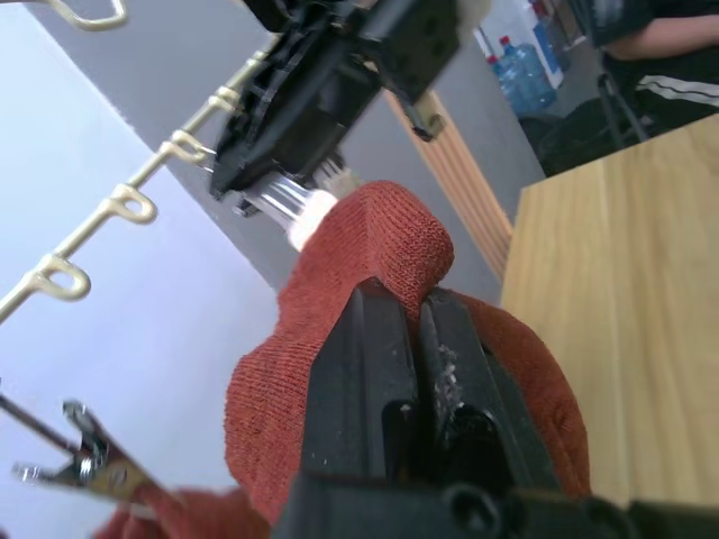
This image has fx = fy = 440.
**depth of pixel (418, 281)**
I'd estimate 88 millimeters.

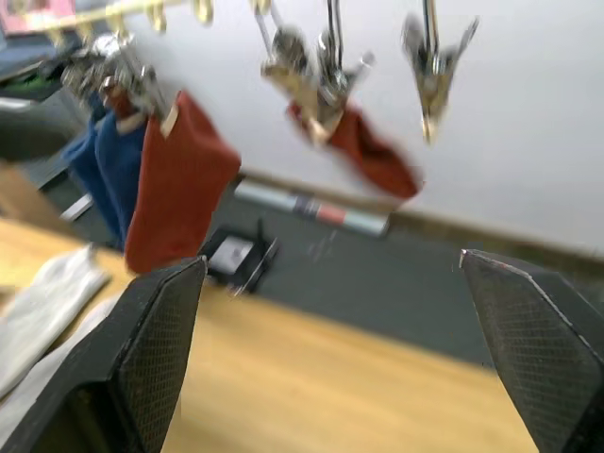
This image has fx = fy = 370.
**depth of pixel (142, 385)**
I'd estimate 64 millimeters.

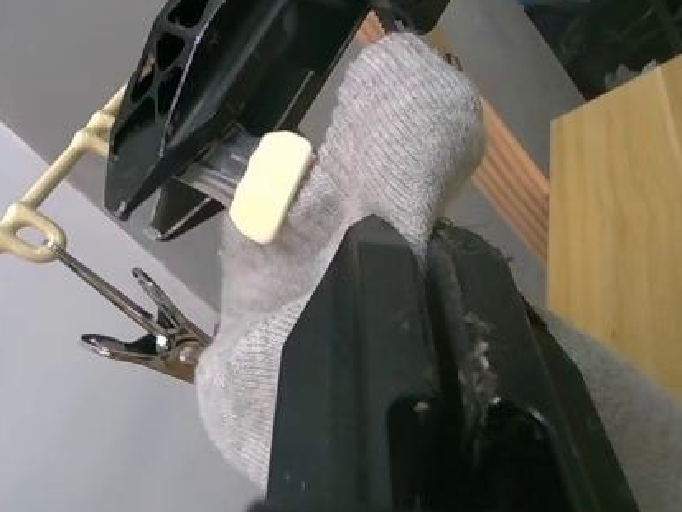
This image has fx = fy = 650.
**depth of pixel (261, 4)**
I'd estimate 121 millimeters.

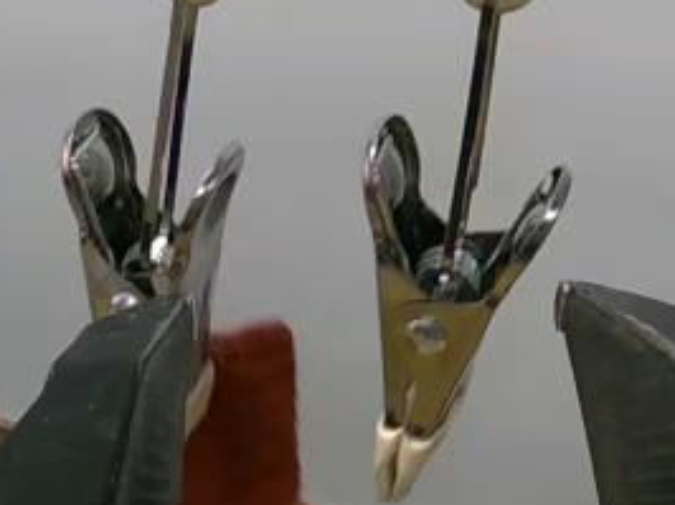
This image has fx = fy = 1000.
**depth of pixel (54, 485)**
I'd estimate 69 millimeters.

